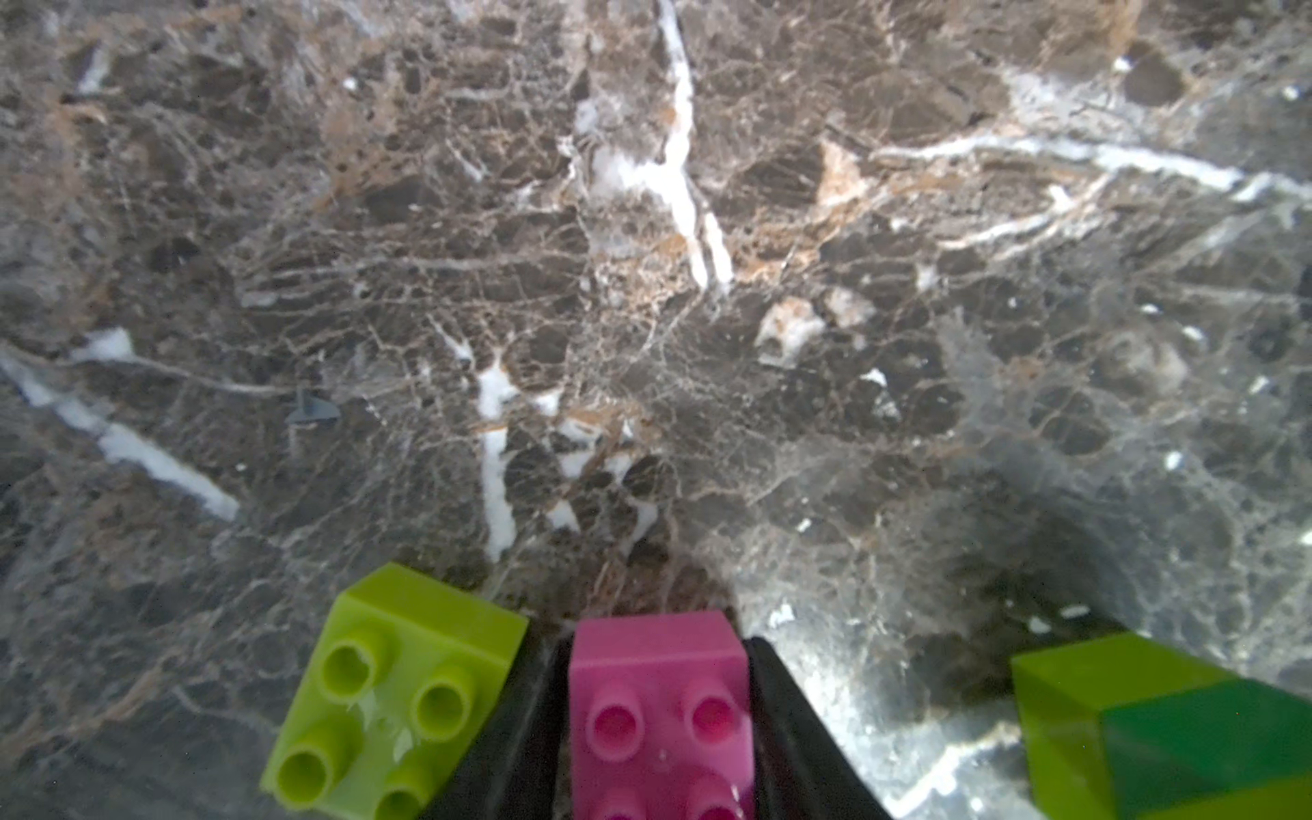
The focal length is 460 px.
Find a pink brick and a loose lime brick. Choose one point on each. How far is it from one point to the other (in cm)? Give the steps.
Pink brick: pixel (660, 709), depth: about 7.7 cm
Loose lime brick: pixel (391, 696), depth: about 7.5 cm
Offset across the image: about 4.4 cm
Depth offset = 7.7 - 7.5 = 0.2 cm
Distance = sqrt(offset across the image^2 + depth offset^2) = sqrt(4.4^2 + 0.2^2) = 4.4 cm
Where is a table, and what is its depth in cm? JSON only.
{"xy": [640, 283], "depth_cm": 10.2}
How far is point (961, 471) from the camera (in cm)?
10.5
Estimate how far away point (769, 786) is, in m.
0.077
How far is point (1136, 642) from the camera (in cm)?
10.1
